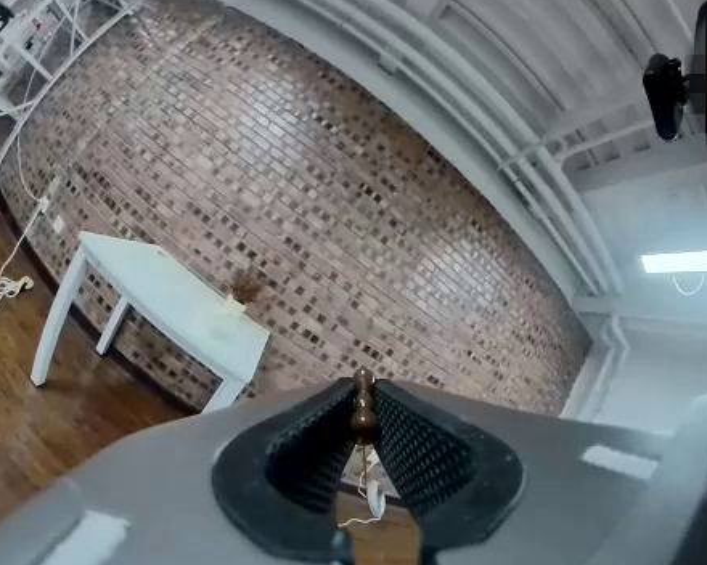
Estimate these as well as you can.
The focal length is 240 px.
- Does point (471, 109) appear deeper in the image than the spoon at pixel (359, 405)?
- Yes.
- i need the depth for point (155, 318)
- 0.7 meters.
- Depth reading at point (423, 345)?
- 1.6 meters.
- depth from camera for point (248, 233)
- 1.3 meters.
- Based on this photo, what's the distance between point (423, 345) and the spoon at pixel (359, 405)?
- 1.6 meters.
